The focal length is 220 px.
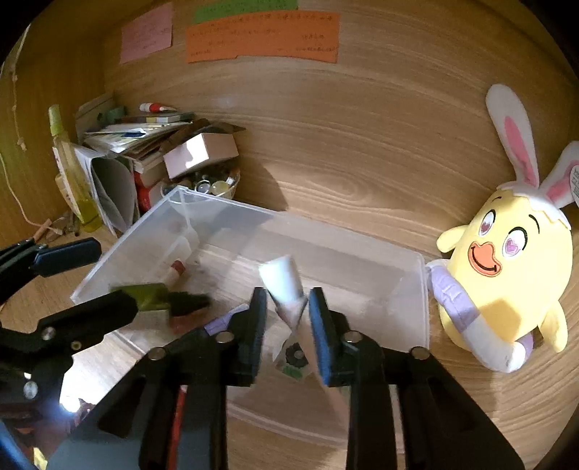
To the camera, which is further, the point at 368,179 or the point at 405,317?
the point at 368,179

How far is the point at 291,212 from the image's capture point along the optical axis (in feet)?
1.06

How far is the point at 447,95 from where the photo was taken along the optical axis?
148mm

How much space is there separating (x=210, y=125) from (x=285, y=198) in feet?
0.47

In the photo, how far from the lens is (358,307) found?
0.22 meters

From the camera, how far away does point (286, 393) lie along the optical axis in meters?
0.15

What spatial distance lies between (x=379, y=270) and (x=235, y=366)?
0.17 meters

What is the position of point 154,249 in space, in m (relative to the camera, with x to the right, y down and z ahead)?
(-0.133, 0.010, 0.200)

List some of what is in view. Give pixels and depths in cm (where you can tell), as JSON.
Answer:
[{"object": "dark green bottle", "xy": [148, 295], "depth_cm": 14.9}, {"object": "white-capped tube", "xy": [282, 286], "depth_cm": 12.6}, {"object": "clear plastic bin", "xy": [326, 235]}]

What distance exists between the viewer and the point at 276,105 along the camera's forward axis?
231 millimetres

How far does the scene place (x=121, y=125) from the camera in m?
0.22

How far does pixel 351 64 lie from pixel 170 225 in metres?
0.26

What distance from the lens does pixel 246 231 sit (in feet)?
0.73

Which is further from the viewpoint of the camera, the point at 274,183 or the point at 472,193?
the point at 274,183

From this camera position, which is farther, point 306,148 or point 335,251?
point 306,148

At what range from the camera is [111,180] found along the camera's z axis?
0.21 meters

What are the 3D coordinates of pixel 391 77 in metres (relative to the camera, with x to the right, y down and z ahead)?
(0.108, -0.166, 0.163)

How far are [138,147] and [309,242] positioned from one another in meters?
0.23
